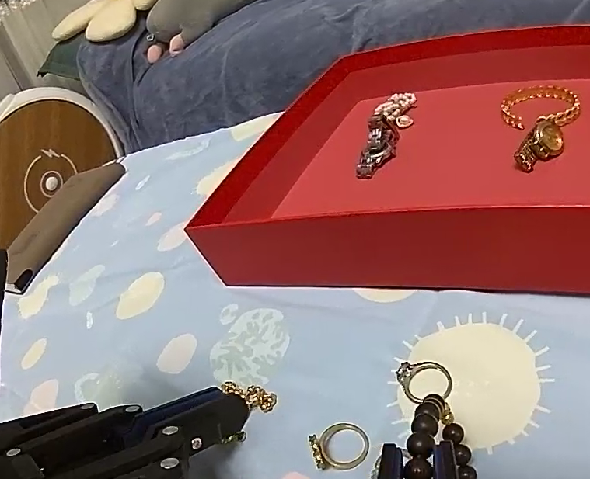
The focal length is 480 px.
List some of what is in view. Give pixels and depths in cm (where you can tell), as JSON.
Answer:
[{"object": "gold bead bracelet", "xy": [260, 399]}, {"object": "dark wooden bead bracelet", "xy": [420, 477]}, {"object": "red box", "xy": [416, 255], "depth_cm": 21.1}]

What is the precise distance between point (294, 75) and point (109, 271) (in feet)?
2.17

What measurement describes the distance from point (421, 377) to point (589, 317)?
0.08 m

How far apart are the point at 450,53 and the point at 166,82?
94.5 cm

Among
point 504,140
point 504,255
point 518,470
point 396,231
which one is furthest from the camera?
point 504,140

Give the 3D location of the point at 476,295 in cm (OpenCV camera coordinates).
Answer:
(8.3, 2.5, 20.9)

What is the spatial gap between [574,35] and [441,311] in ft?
0.84

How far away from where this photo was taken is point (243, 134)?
0.50 m

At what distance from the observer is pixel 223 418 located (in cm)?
20.1

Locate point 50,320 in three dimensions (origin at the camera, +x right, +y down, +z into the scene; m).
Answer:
(-0.234, 0.062, 0.404)

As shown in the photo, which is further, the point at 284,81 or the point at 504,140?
the point at 284,81

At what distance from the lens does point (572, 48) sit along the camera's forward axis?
12.12 inches

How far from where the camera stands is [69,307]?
399mm

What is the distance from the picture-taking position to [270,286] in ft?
0.93

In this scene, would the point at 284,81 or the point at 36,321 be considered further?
the point at 284,81

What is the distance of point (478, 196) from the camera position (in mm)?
262

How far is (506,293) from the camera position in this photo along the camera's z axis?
0.662 feet

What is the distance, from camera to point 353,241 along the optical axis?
0.22 meters
